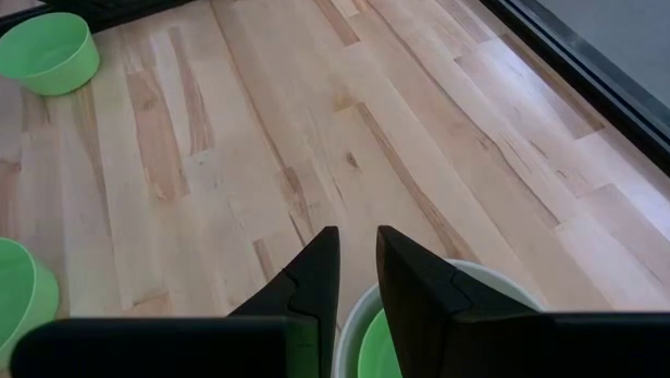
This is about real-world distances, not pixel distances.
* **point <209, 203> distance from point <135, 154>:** 0.12 m
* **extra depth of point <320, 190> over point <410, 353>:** 0.29 m
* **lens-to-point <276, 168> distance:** 0.39 m
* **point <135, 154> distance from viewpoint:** 0.41 m
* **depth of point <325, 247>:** 0.09 m
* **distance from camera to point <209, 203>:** 0.37 m
